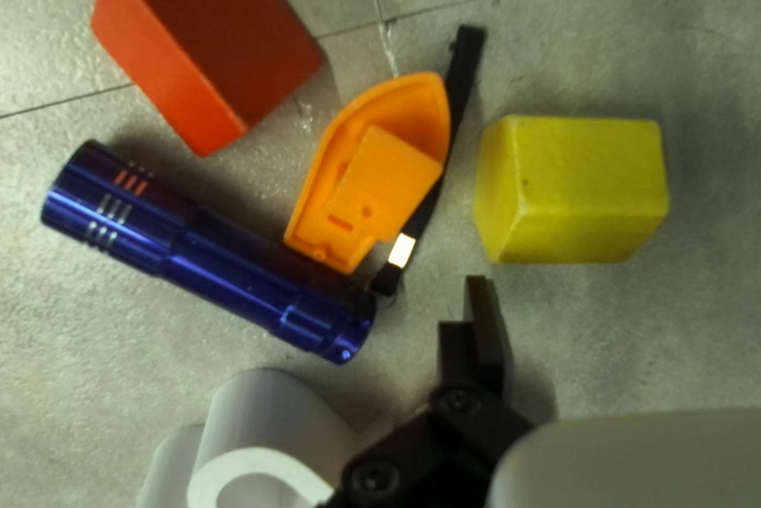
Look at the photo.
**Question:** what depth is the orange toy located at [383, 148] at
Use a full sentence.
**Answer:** Looking through the camera, the orange toy located at [383, 148] is about 12.7 cm away.

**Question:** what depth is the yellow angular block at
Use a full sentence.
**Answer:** Looking through the camera, the yellow angular block is about 14.0 cm away.

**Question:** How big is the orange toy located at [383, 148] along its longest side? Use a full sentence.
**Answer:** A ruler laid along the orange toy located at [383, 148] would read about 6.1 cm.

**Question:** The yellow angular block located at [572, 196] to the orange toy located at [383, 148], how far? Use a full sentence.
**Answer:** The estimated distance from the orange toy located at [383, 148] to the yellow angular block located at [572, 196] is 4.8 cm.

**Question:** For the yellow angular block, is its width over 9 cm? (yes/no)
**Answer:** No

